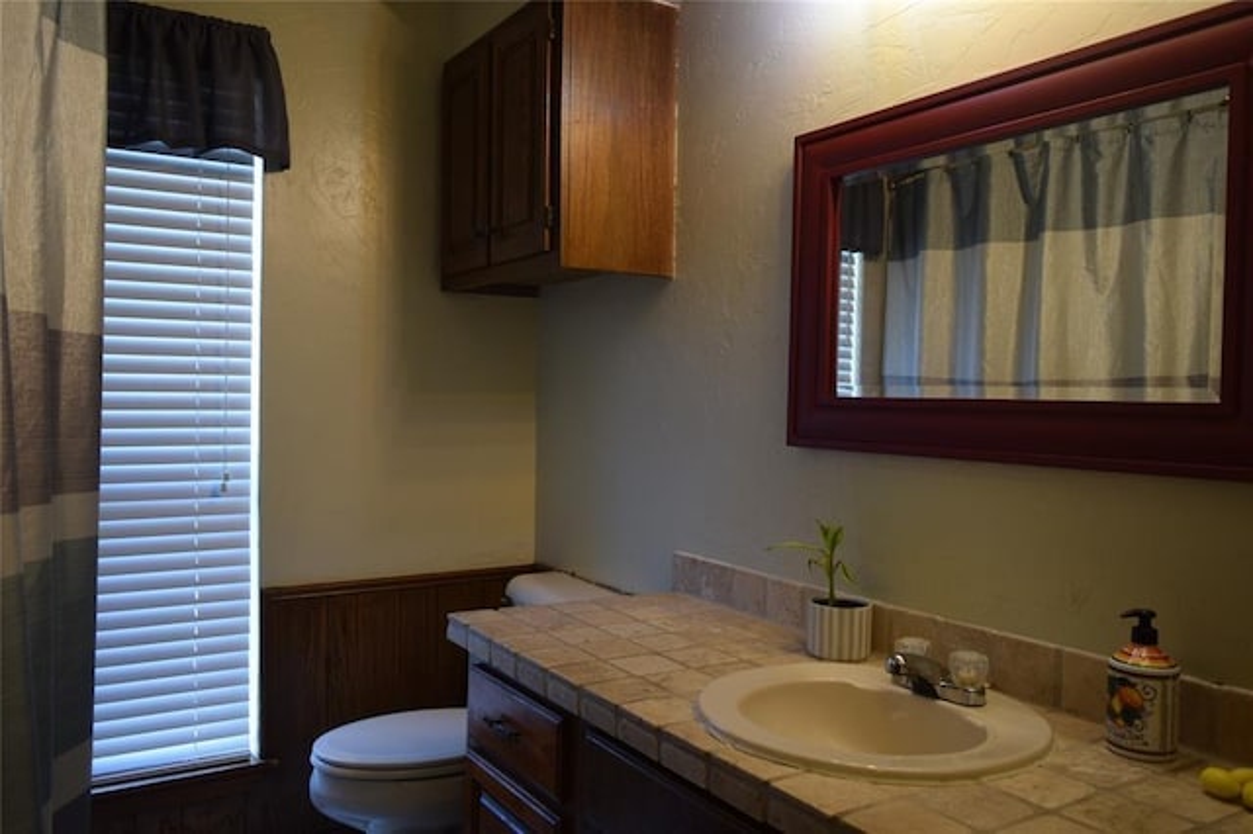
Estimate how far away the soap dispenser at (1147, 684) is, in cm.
114.5
